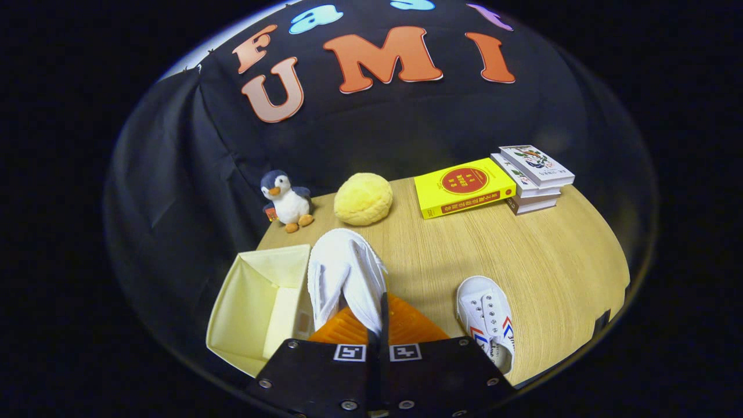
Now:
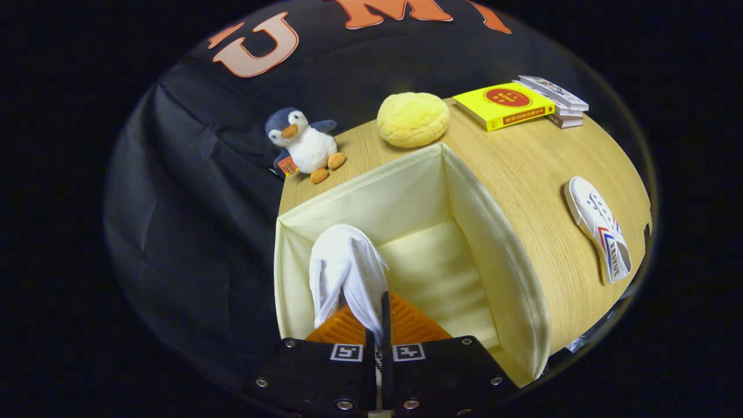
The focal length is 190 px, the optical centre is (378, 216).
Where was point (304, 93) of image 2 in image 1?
[305, 153]
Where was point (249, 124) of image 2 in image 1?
[262, 161]
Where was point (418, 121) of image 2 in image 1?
[355, 206]
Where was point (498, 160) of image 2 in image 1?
[414, 248]
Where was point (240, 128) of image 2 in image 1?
[254, 162]
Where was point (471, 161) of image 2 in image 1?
[391, 245]
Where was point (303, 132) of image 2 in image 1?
[285, 193]
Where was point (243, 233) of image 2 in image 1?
[233, 247]
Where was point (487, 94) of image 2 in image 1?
[446, 176]
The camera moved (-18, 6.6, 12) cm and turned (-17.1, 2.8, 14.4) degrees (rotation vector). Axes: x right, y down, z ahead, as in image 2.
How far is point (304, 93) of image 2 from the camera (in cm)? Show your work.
Same point in image 1: (305, 153)
Lens distortion: too large to triangulate
Estimated depth ≈ 47.3 cm
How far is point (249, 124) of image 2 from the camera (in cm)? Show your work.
Same point in image 1: (262, 161)
Lens distortion: too large to triangulate
Estimated depth ≈ 53.6 cm
